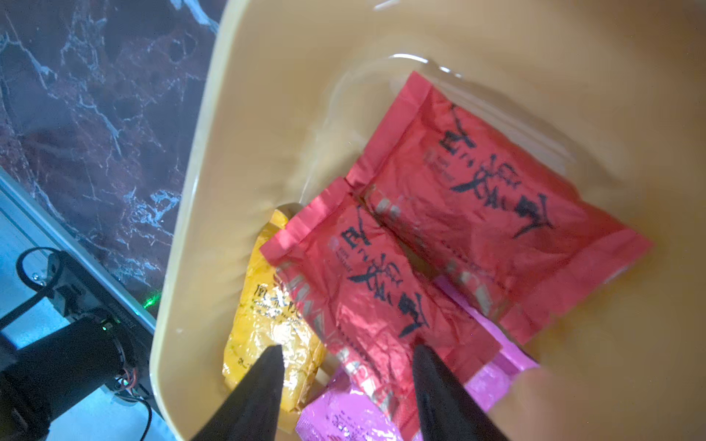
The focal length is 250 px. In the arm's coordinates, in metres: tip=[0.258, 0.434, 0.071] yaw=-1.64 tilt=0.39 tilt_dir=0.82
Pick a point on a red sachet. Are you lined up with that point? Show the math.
Red sachet: pixel (373, 308)
Going straight down, the gripper lands at: (354, 343)
Offset right in the picture ≈ 0.008 m
Offset up in the picture ≈ 0.016 m
Picture right, in the arm's axes = (cos(yaw), sin(yaw)) = (cos(-1.64), sin(-1.64)) = (-0.069, -0.998)
Picture up, in the arm's axes = (-sin(yaw), cos(yaw)) = (0.998, -0.069)
Move = offset right × picture right + offset up × picture up = 0.008 × (-0.069, -0.998) + 0.016 × (0.998, -0.069) = (0.015, -0.009) m
New position = tip + move = (0.258, 0.434) + (0.015, -0.009) = (0.273, 0.425) m
Length of the move = √(0.015² + (-0.009)²) = 0.017 m
Lined up (within 0.02 m)? 0.017 < 0.02, so yes
